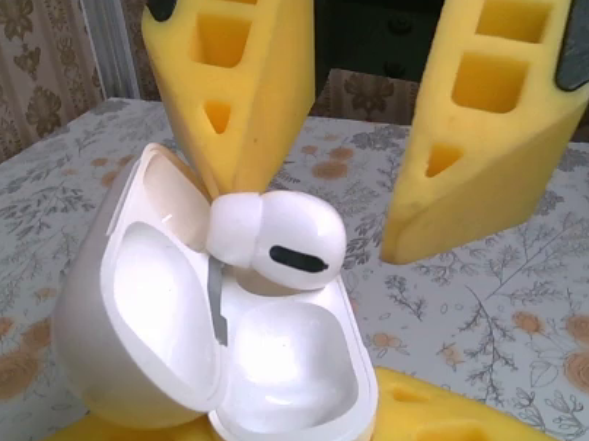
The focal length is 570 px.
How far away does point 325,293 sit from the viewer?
0.087 metres

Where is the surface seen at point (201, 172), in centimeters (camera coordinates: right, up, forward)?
(-1.6, 0.8, 9.7)

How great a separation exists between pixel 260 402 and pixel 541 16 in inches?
2.94

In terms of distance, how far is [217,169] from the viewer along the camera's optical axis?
0.094 meters

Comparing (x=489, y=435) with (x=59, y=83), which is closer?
(x=489, y=435)

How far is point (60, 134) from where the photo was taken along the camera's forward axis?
751 millimetres

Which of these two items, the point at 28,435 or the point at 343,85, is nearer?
the point at 28,435

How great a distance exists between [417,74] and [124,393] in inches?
4.98

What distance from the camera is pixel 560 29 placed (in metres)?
0.089

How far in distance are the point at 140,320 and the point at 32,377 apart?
0.386 m

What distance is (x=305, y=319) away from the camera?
8.4 centimetres

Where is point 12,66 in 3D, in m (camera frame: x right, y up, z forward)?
(-0.361, 0.198, 0.705)

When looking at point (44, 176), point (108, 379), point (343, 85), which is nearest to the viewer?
point (108, 379)

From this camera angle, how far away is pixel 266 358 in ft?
0.261

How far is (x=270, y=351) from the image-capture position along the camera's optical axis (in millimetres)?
80

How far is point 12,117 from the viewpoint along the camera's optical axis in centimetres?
71.7

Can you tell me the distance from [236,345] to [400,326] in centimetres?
35.7

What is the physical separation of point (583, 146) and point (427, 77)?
2.028ft

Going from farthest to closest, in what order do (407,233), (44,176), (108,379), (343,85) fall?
(343,85) > (44,176) > (407,233) > (108,379)

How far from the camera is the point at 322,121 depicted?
73.2cm

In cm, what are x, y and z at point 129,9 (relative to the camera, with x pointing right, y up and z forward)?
(-24.6, 31.4, 82.0)

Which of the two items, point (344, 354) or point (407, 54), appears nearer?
point (344, 354)
